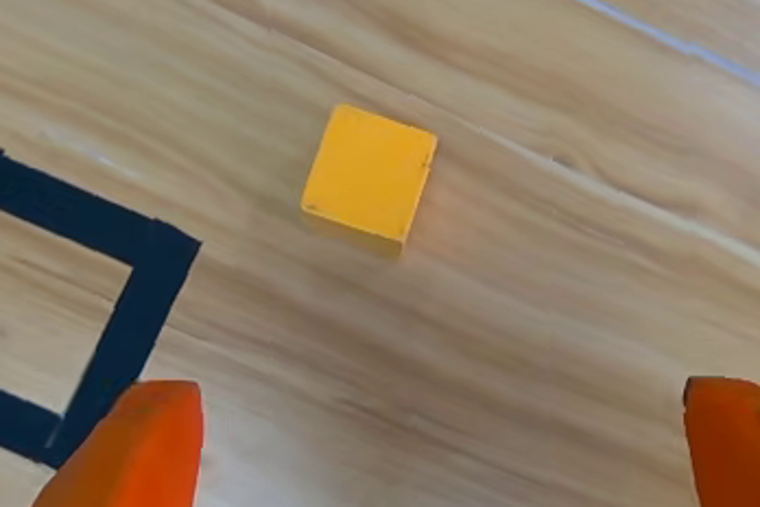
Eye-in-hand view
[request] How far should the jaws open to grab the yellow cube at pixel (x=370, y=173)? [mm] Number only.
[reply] 39
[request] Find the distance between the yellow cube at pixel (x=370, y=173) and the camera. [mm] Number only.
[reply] 297
